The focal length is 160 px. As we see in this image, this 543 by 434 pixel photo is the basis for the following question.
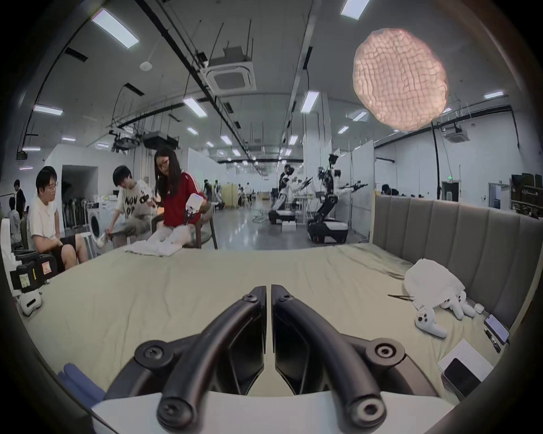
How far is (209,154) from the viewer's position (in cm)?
736.9

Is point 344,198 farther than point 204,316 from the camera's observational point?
Yes

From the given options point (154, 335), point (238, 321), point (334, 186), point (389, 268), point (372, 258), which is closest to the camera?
point (238, 321)

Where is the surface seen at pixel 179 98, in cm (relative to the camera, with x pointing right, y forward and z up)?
(-322.9, 397.1, 415.6)

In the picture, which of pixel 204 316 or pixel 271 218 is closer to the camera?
pixel 204 316

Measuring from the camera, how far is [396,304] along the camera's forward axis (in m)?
0.387

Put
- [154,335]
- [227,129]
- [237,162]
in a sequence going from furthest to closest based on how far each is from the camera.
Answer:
[237,162] → [227,129] → [154,335]

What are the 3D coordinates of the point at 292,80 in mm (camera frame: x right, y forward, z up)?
(680, 4094, 4635)

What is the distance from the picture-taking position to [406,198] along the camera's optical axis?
679 millimetres

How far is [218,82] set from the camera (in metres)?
2.425

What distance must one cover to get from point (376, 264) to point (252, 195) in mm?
6805

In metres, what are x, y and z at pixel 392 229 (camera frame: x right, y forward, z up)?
(0.729, 0.790, -0.069)

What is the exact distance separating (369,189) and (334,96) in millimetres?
5010

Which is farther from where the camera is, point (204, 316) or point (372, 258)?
point (372, 258)

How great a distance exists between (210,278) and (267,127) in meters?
7.727

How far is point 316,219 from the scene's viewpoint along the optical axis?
2.677 meters

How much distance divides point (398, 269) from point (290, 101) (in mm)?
5877

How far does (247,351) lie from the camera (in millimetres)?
63

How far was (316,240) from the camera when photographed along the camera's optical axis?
2574mm

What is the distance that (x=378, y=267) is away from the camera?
0.655 m

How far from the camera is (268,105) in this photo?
18.489 ft

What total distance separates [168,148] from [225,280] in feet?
3.808

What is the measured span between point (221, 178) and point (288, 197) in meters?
4.570
